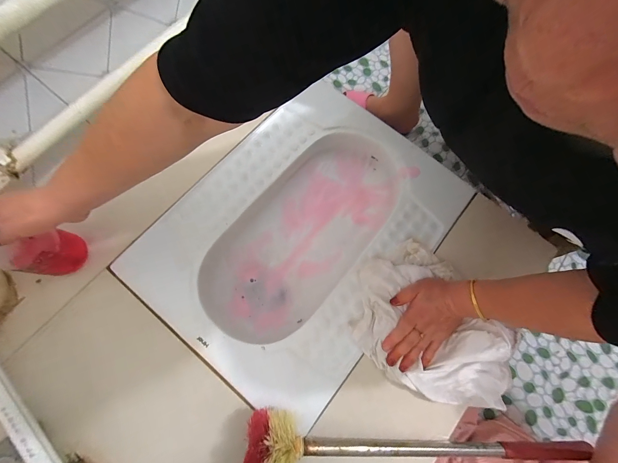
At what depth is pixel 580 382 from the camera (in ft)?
1.844

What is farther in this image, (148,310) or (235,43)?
(148,310)

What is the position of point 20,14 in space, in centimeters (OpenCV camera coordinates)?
(-32.1, -24.2, 29.8)

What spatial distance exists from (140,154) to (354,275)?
1.199 ft

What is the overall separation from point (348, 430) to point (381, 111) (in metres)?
0.608

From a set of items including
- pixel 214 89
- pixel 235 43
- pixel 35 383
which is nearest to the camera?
pixel 235 43

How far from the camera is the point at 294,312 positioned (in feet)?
1.881

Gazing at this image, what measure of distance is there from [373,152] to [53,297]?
682 millimetres

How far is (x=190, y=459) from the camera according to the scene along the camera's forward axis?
0.408 meters

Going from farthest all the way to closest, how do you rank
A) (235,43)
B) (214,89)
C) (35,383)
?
(35,383) → (214,89) → (235,43)

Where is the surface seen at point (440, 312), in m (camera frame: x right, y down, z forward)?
(0.211, 0.129, 0.429)

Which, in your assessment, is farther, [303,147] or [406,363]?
[303,147]

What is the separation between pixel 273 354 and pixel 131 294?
270mm

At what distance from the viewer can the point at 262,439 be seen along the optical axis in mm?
346

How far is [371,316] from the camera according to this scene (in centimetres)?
44.9

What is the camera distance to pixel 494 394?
1.340ft

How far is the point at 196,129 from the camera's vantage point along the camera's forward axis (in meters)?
0.263

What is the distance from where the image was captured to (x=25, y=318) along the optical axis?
17.64 inches

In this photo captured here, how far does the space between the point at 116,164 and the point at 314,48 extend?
0.249 metres

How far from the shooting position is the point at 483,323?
0.436m

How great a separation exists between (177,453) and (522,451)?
1.784 ft

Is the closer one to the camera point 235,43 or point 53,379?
point 235,43

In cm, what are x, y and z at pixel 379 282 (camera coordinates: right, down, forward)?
(12.2, 8.9, 46.2)
